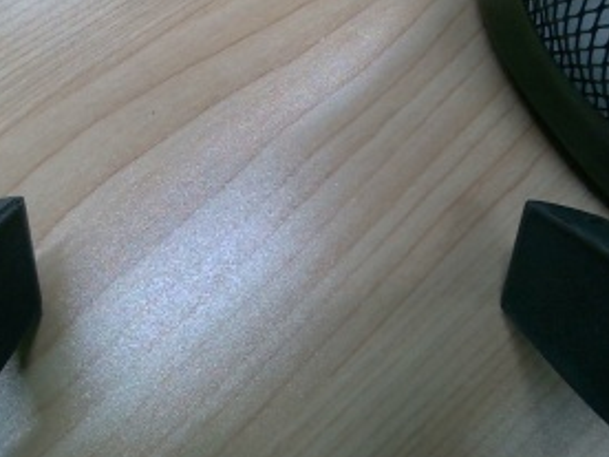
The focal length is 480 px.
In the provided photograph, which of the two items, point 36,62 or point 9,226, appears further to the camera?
point 36,62

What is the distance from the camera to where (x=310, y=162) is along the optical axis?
134 mm

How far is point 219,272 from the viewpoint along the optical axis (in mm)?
121

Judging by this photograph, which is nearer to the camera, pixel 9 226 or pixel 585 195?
pixel 9 226

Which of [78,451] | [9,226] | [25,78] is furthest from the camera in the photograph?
[25,78]

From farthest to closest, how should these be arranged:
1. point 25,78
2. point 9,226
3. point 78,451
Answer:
1. point 25,78
2. point 78,451
3. point 9,226

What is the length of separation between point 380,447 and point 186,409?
45mm

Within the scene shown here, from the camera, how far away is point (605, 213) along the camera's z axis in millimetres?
123

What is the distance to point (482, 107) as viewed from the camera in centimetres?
14.8

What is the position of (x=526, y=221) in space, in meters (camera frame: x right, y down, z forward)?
(0.040, -0.001, 0.094)

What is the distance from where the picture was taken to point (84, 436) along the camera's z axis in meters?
0.102

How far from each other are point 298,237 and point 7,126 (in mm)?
86

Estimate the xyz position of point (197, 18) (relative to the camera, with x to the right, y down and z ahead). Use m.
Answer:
(-0.033, -0.064, 0.142)

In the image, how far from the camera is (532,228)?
0.304ft

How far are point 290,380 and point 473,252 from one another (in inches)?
2.30

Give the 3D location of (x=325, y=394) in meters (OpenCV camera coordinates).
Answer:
(0.004, 0.039, 0.114)

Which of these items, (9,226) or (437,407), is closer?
(9,226)

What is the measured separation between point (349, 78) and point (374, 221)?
45 millimetres

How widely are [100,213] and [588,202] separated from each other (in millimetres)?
126

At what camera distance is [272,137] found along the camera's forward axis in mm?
135

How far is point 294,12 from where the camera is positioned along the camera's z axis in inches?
5.83

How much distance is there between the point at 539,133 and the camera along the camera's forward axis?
144 millimetres
